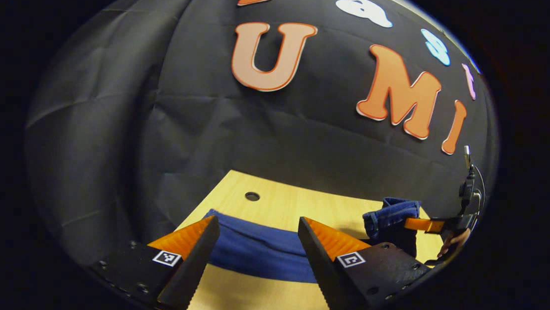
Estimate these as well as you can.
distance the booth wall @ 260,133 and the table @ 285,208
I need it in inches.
The distance is about 14.2 in.

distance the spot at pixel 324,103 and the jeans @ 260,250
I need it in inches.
The distance is about 22.2 in.

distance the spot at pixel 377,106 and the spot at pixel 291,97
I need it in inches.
The distance is about 12.2 in.

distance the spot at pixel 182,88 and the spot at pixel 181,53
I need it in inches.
The distance is about 7.1 in.

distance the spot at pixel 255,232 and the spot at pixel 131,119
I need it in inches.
The distance is about 26.0 in.

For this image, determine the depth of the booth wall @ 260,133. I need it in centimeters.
Roughly 60.2 cm from the viewpoint.

